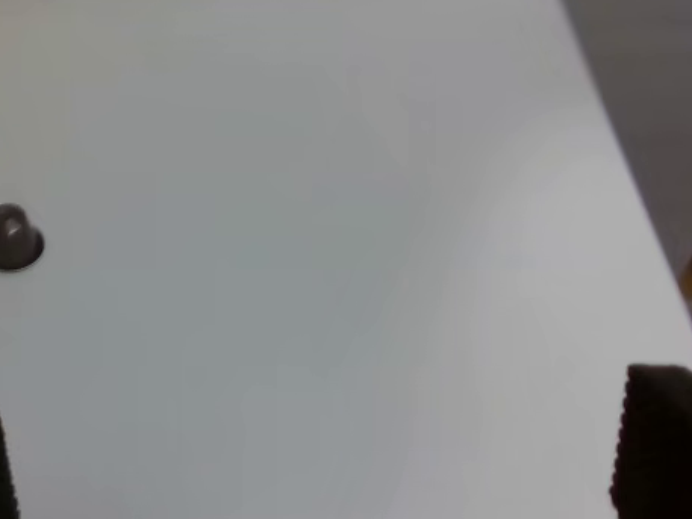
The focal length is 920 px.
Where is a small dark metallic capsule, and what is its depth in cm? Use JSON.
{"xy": [11, 241], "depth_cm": 37.2}
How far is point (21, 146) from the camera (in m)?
0.41
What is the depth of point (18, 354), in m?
0.34
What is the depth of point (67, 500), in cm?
30.1
